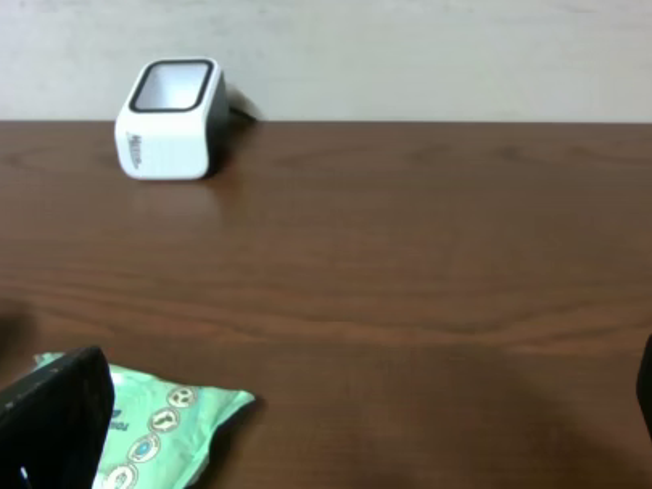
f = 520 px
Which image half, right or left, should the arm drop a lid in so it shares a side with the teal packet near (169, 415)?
Left
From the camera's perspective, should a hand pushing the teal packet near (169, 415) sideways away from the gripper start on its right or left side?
Right
